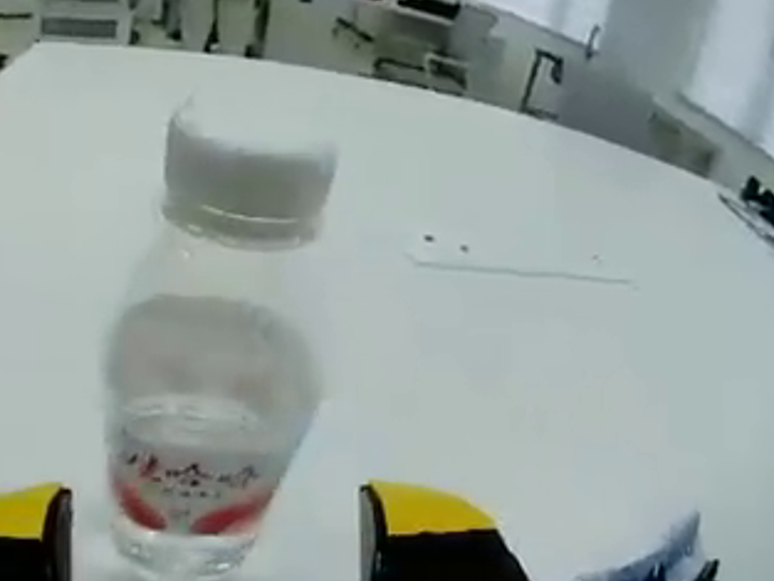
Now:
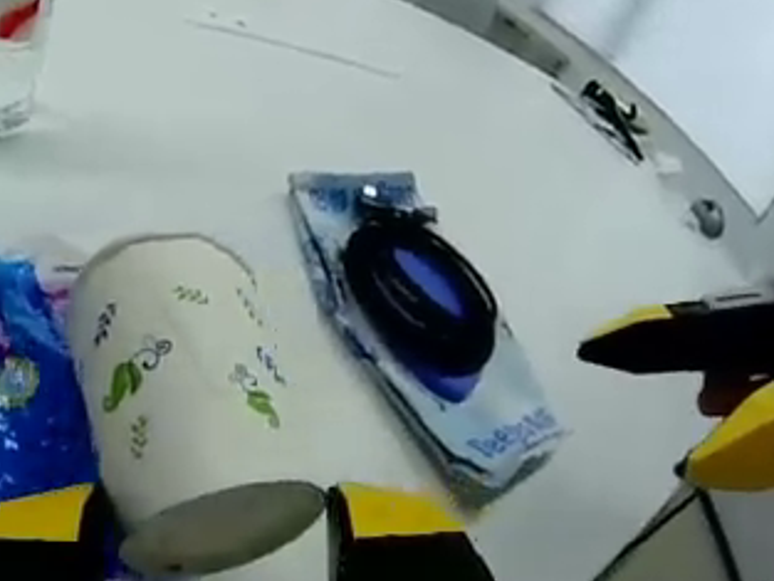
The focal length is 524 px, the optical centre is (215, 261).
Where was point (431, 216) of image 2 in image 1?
[712, 578]
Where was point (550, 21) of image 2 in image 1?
[694, 107]
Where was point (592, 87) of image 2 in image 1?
[752, 186]
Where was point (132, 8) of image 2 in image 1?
[333, 250]
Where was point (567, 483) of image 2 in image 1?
out of view
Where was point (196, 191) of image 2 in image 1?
out of view
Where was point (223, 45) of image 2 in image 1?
[457, 304]
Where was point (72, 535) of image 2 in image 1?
on the gripper
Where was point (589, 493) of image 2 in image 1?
out of view
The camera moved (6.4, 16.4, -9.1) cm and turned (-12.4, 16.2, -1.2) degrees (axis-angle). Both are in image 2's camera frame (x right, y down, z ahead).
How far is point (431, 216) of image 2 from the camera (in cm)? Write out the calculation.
Same point in image 1: (712, 578)
Lens distortion: too large to triangulate
Depth by eye ≈ 32.7 cm
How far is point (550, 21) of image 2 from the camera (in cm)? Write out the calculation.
Same point in image 1: (694, 107)
Lens distortion: too large to triangulate
Depth by eye ≈ 220.0 cm
